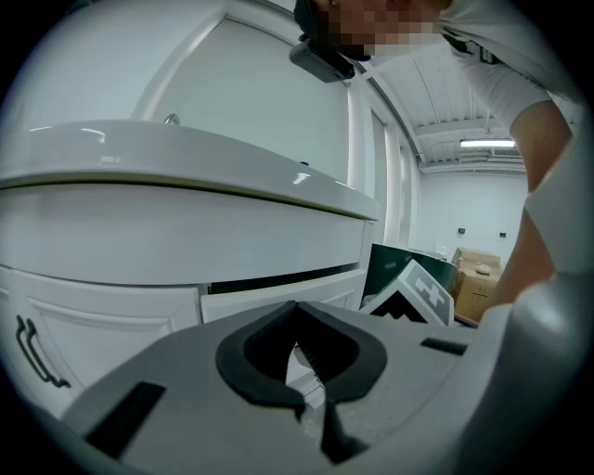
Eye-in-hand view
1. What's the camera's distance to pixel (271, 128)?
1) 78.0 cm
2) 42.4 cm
1
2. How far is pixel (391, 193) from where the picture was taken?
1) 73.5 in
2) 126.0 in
1
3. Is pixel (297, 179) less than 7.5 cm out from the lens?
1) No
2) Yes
1
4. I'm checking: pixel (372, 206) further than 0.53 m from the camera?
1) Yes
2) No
2
